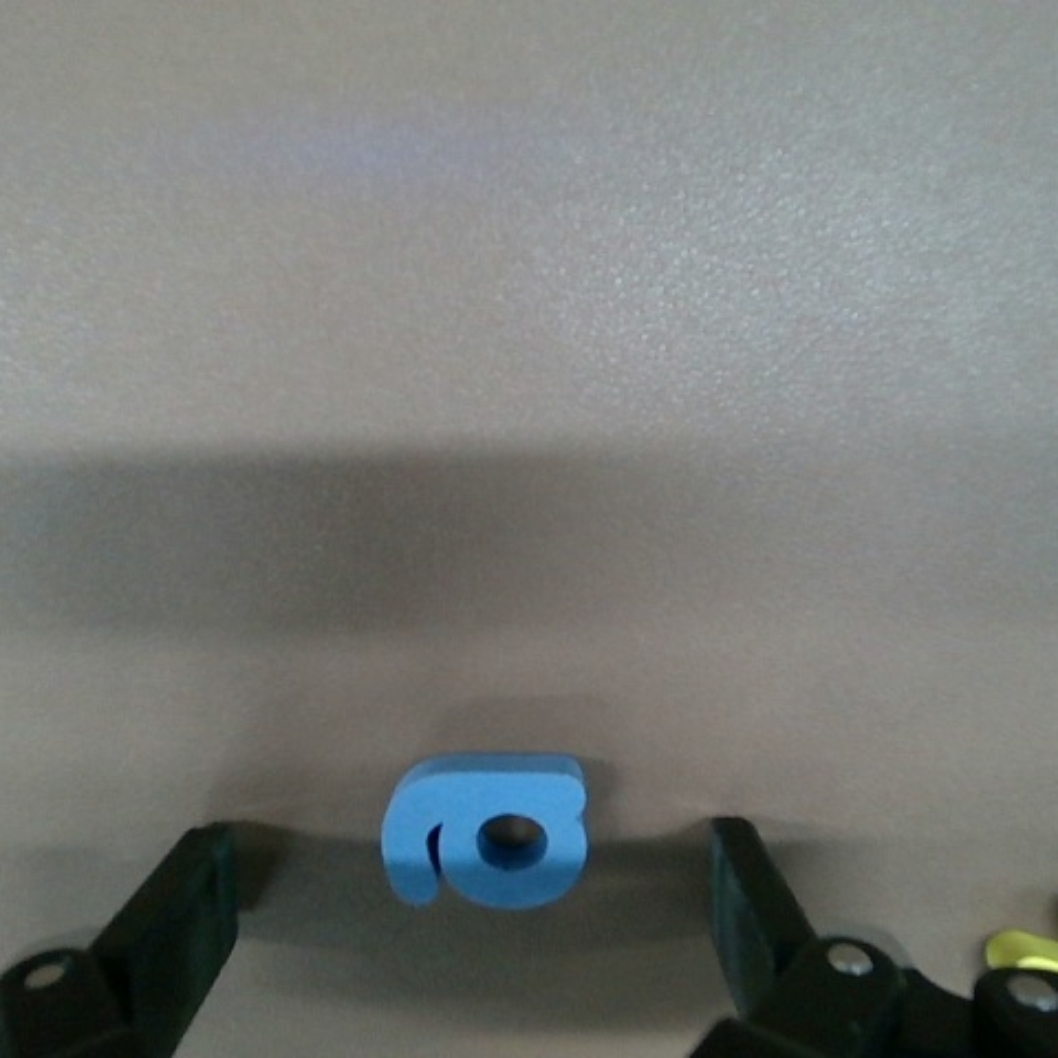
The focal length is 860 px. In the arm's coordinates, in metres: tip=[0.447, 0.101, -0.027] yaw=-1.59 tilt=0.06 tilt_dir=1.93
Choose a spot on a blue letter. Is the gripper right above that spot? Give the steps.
Blue letter: at (486, 834)
Where the gripper would land: (471, 842)
Error right in the image ≈ 0.006 m
Error up in the image ≈ 0.015 m
Image right, in the arm's axes = (cos(yaw), sin(yaw)) = (cos(-1.59), sin(-1.59)) = (-0.019, -1.000)
Image up, in the arm's axes = (-sin(yaw), cos(yaw)) = (1.000, -0.019)
Move = error right × image right + error up × image up = 0.006 × (-0.019, -1.000) + 0.015 × (1.000, -0.019) = (0.015, -0.006) m
Goal = tip + move = (0.447, 0.101) + (0.015, -0.006) = (0.462, 0.095) m
Length of the move = √(0.015² + (-0.006)²) = 0.016 m
Lined up (within 0.02 m)? 0.016 < 0.02, so yes
